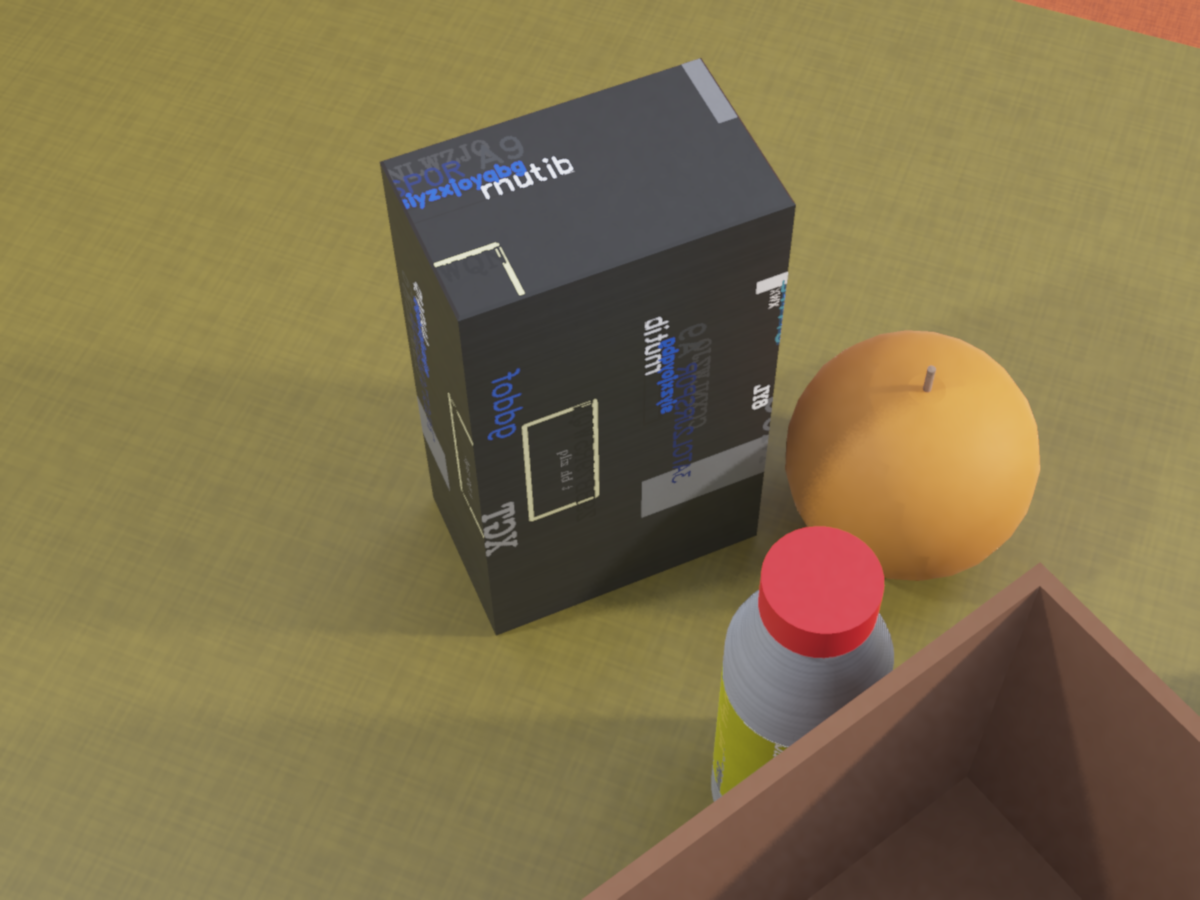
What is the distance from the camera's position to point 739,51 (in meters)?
0.730

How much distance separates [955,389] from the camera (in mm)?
552

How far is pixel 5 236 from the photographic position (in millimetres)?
681

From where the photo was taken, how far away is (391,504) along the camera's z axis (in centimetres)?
61.6

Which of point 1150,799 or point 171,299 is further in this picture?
point 171,299

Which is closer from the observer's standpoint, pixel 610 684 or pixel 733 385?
pixel 733 385

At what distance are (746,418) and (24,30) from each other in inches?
14.54

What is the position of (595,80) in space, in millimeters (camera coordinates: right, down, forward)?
(-2, -143, 722)

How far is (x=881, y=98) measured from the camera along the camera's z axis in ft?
2.346

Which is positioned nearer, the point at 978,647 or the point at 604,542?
the point at 978,647

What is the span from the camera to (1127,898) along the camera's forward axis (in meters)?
0.512

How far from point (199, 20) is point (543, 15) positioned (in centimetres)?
13.7

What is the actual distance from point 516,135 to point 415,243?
41mm

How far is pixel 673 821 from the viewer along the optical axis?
1.819 ft

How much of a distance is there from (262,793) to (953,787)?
0.680 ft

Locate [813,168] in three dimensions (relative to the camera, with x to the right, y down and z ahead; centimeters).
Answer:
(8.0, -10.5, 69.6)

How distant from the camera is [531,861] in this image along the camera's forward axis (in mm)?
548

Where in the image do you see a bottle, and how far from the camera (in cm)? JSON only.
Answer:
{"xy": [798, 649], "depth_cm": 45.6}
